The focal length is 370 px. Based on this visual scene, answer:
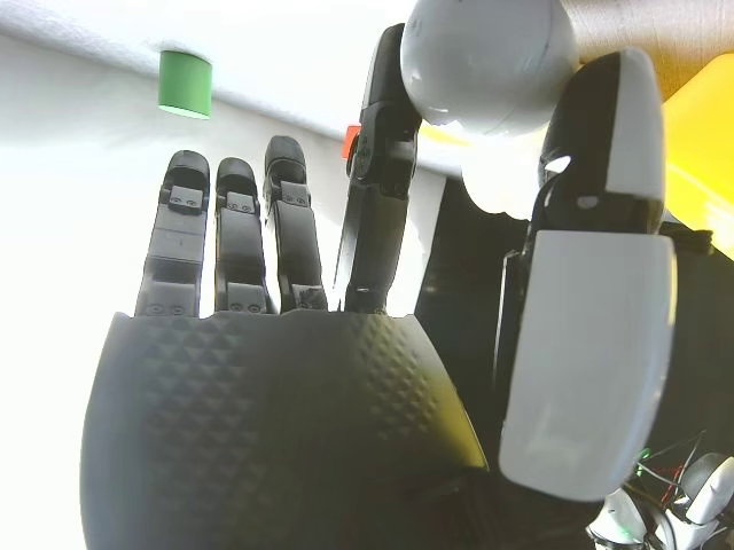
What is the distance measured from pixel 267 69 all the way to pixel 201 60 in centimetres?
3.8

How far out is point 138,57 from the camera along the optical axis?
0.215 m

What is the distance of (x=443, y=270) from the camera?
2.209 ft

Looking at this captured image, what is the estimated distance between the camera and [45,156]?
0.241 m

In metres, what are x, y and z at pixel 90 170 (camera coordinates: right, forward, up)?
(-0.210, 0.264, 0.094)

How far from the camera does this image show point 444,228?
614 mm

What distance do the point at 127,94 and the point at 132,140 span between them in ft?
0.108

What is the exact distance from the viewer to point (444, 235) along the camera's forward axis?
2.035 ft

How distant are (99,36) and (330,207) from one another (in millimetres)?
277

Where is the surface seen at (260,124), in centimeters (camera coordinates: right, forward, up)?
(-10.1, 33.7, 16.0)

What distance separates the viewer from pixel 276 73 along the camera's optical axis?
0.212 m

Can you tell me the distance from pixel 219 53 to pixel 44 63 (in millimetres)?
134

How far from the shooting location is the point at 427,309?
0.671 meters

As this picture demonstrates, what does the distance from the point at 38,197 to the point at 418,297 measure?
511mm

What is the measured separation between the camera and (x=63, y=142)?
0.804ft

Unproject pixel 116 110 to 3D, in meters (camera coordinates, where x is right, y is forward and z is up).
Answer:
(-0.186, 0.258, 0.136)

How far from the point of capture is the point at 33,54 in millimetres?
215

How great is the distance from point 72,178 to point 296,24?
0.725ft
